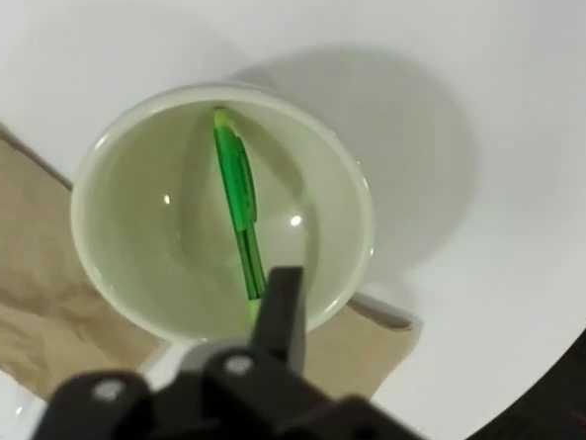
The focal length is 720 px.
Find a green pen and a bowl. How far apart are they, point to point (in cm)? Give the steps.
Green pen: at (230, 148), depth ≈ 34.3 cm
Bowl: at (151, 224), depth ≈ 35.9 cm
Offset in the image plane ≈ 5.5 cm
Depth offset = 35.9 - 34.3 = 1.6 cm
Distance = √(offset in the image plane² + depth offset²) = √(5.5² + 1.6²) = 5.7 cm
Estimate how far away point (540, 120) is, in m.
0.378
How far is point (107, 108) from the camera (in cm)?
35.2
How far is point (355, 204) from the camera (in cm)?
32.5
